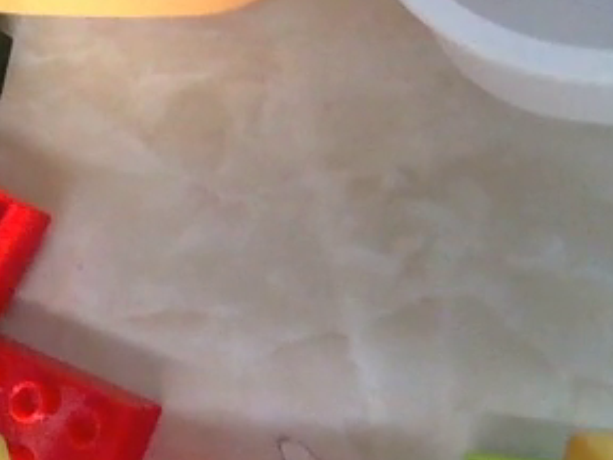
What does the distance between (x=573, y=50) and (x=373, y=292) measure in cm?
8.5

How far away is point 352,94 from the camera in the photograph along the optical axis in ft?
0.711

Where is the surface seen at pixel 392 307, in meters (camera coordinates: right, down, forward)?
(0.021, 0.018, 0.205)

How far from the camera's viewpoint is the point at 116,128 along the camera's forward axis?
0.230 metres

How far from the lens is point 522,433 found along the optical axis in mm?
194

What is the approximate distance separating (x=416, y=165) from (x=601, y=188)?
4.4cm

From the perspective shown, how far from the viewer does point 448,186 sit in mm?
207

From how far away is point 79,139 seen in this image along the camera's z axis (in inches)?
9.11

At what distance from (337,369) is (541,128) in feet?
0.252

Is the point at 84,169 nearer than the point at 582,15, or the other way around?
the point at 582,15

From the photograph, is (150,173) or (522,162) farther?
(150,173)

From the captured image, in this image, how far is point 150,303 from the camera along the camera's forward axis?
218 millimetres

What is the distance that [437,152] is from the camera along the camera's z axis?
0.209 m

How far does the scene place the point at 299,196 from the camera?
21.5cm

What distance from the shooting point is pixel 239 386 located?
0.689ft

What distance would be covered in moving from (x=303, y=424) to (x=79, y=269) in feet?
0.238

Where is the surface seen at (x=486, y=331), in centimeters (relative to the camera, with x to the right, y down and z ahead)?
(4.2, 2.3, 20.0)

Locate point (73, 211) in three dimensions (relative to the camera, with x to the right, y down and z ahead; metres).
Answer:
(-0.064, -0.005, 0.228)

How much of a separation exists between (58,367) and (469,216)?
107 mm

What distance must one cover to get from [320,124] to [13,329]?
99mm

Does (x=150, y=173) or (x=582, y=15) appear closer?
(x=582, y=15)
